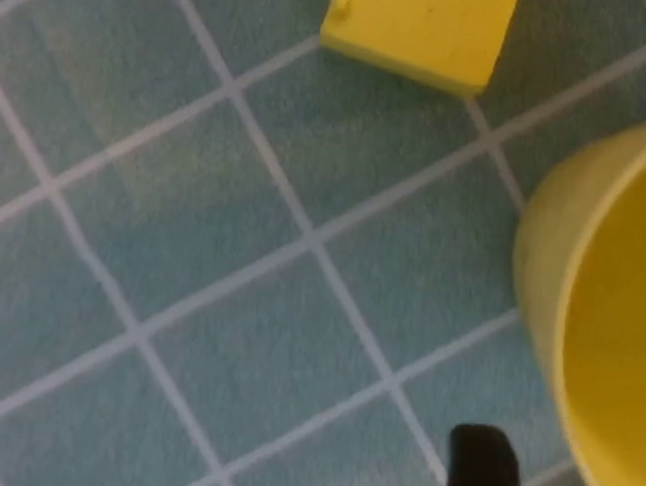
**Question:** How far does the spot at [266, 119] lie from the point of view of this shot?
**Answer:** Roughly 23.6 centimeters.

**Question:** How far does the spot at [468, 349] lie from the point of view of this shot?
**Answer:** Roughly 23.9 centimeters.

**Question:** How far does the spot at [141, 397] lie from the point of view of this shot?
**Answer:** Roughly 24.1 centimeters.

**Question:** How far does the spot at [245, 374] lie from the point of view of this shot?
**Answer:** Roughly 24.0 centimeters.

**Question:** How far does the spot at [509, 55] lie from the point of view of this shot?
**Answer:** Roughly 23.4 centimeters.

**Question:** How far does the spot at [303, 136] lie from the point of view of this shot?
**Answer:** Roughly 23.6 centimeters.

